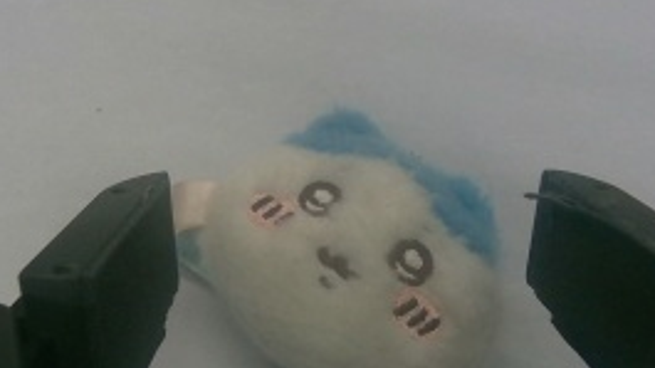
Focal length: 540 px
the small plush toy at <337, 240> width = 5.9 centimetres
